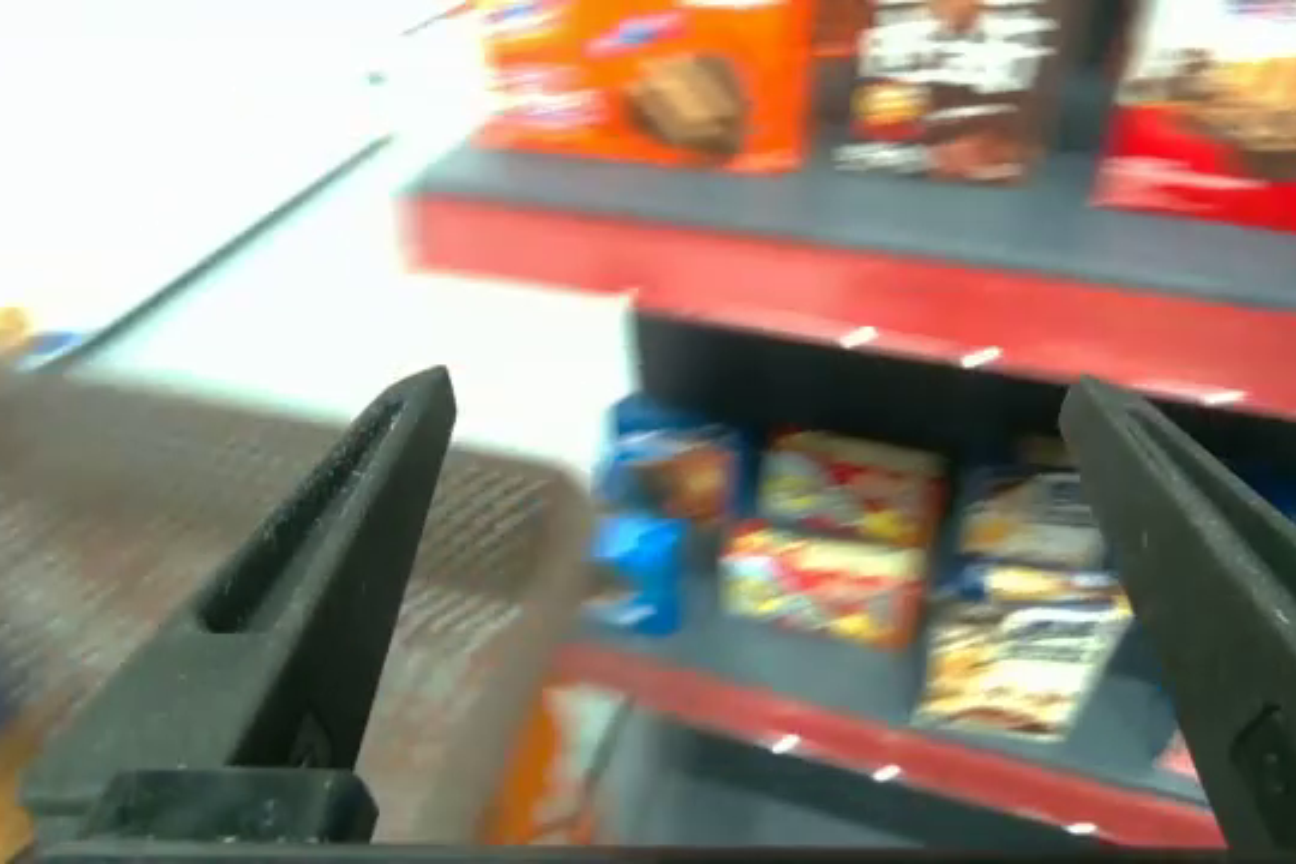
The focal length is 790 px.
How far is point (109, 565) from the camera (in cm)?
35.3
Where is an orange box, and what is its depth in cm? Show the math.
Position in the image: (661, 82)
Edge pixels: (493, 86), (807, 86)
Size in the image = 807 - 493 = 314 px
True size ≈ 15.5 cm
Depth = focal length × true size / size in the image = 790 × 15.5 / 314 = 39.0 cm
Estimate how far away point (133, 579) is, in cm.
34.8
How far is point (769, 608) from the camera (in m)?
0.66
